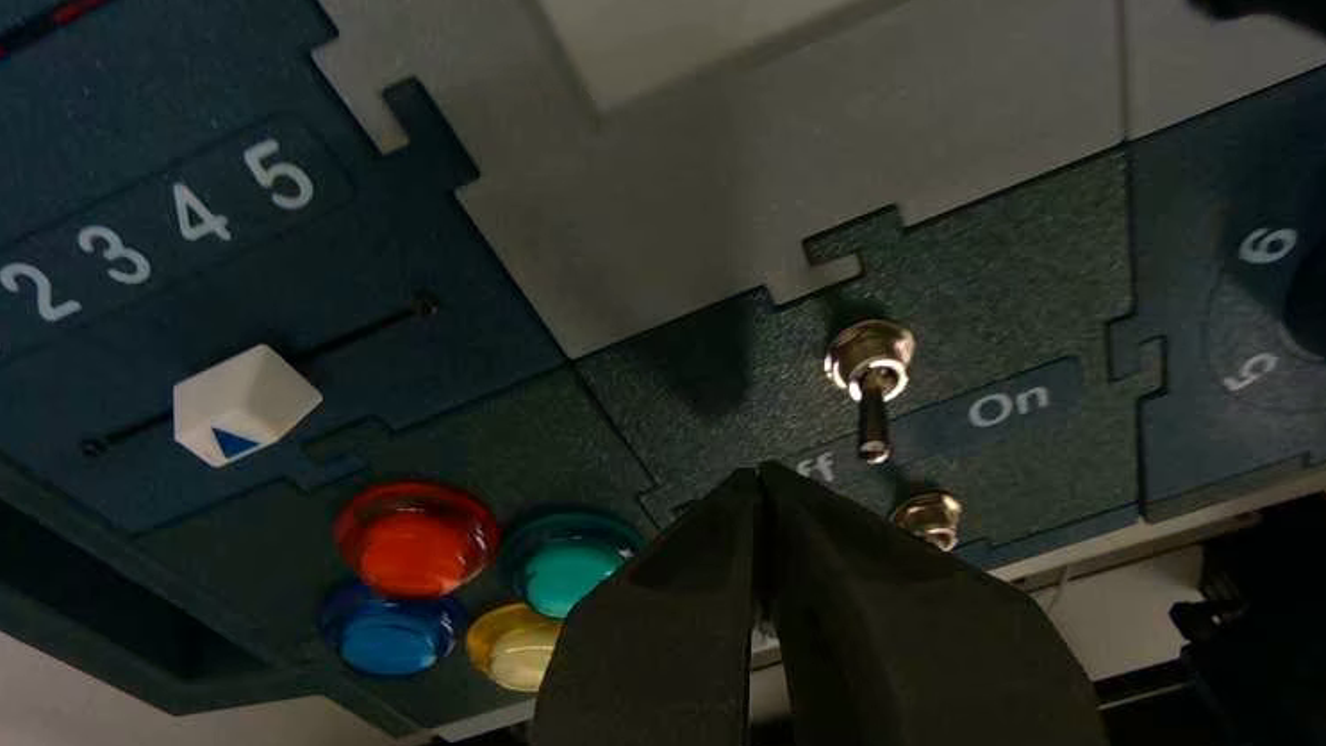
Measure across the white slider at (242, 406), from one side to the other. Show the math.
Physical size ≈ 1.6 cm
Edge pixels: (221, 361), (262, 448)
Apparent size = √((262 − 221)² + (448 − 361)²) = 96 px
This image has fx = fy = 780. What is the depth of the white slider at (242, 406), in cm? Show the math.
Distance from the camera = focal length × physical size / apparent size = 780 × 1.6 / 96 = 13.0 cm
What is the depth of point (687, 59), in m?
0.107
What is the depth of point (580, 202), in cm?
11.9
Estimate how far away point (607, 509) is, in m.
0.164
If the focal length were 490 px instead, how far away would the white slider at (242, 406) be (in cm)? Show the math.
Distance from the camera = focal length × physical size / apparent size = 490 × 1.6 / 96 = 8.2 cm
